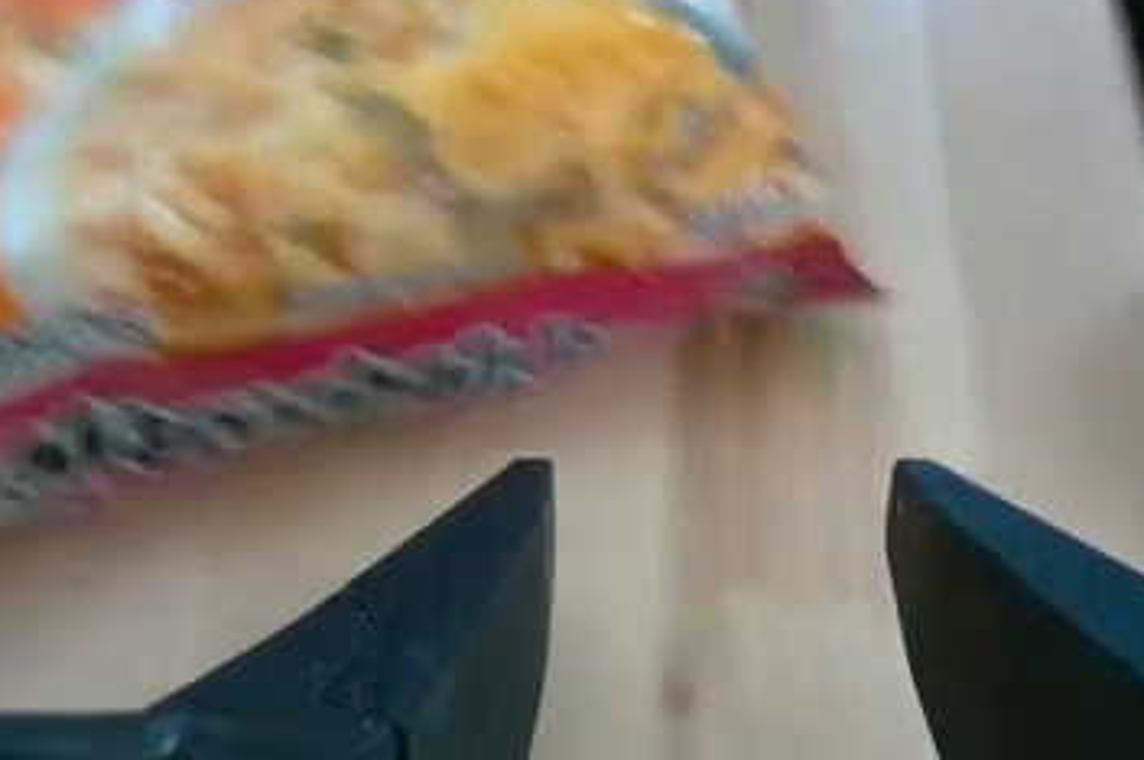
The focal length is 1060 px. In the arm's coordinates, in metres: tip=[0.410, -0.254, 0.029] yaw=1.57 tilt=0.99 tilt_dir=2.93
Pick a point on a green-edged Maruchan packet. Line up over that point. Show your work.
Green-edged Maruchan packet: at (190, 105)
Going straight down, the gripper lands at: (607, 625)
Gap right in the image ≈ -0.062 m
Gap up in the image ≈ 0.043 m
Image right, in the arm's axes = (cos(yaw), sin(yaw)) = (cos(1.57), sin(1.57)) = (0.001, 1.000)
Image up, in the arm's axes = (-sin(yaw), cos(yaw)) = (-1.000, 0.001)
Move = gap right * image right + gap up * image up = -0.062 * (0.001, 1.000) + 0.043 * (-1.000, 0.001) = (-0.043, -0.062) m
New position = tip + move = (0.410, -0.254) + (-0.043, -0.062) = (0.367, -0.316) m
Distance to move = sqrt((-0.043)^2 + (-0.062)^2) = 0.075 m
Lined up to begin with (within 0.02 m)? 0.075 >= 0.02, so no
